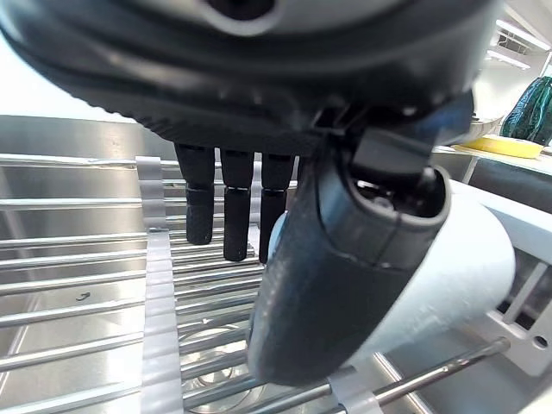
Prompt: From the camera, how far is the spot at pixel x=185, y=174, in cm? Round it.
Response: 13cm

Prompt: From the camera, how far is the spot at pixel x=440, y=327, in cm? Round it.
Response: 11cm

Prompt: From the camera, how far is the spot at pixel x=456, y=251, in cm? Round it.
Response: 11cm

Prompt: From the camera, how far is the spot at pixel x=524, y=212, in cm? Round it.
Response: 16cm

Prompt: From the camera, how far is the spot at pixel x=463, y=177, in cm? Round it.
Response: 53cm

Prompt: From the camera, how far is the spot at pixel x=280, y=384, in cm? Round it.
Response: 8cm

